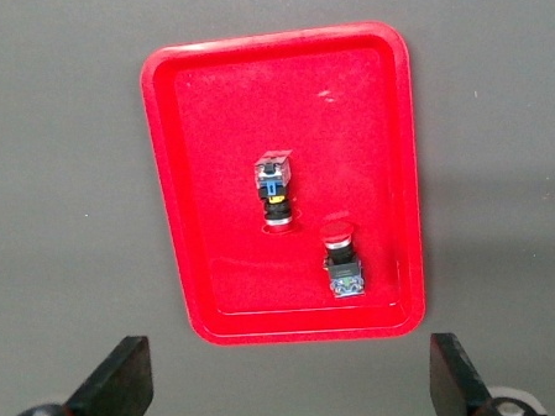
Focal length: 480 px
(1) Horizontal and vertical move so the jaws point at the red tray at <234, 106>? [cm]
Solution: left: 8.3 centimetres; up: 11.5 centimetres
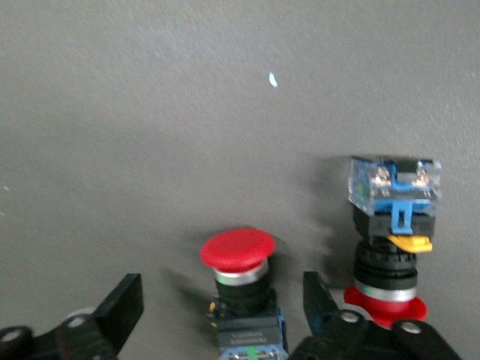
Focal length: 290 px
(2) Horizontal and vertical move so the jaws point at the red button at <241, 281>? [cm]
Solution: right: 1.0 centimetres; up: 1.5 centimetres
